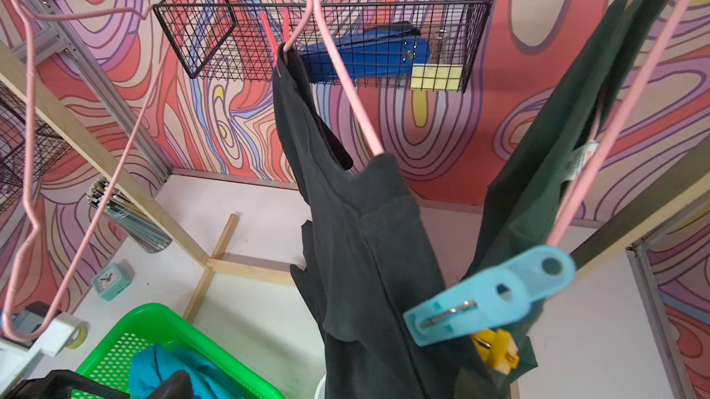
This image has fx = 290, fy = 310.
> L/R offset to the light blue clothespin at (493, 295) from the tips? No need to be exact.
Right: 4 cm.
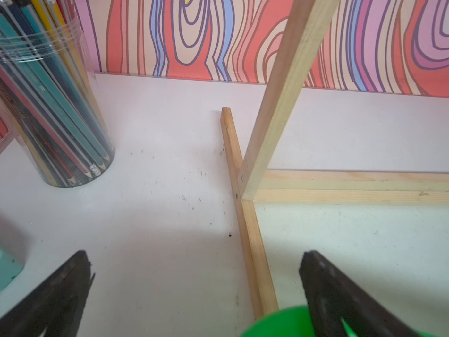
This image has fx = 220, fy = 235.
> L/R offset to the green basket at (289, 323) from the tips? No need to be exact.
Right: 4 cm.
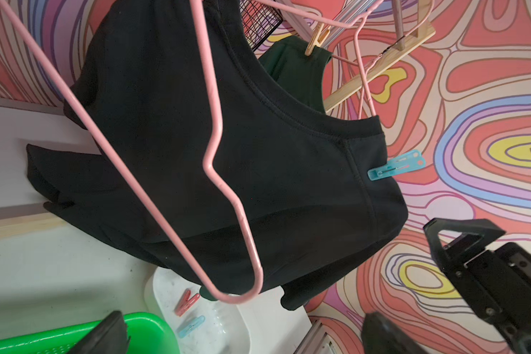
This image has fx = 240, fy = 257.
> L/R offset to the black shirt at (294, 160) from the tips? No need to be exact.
Right: 6 cm.
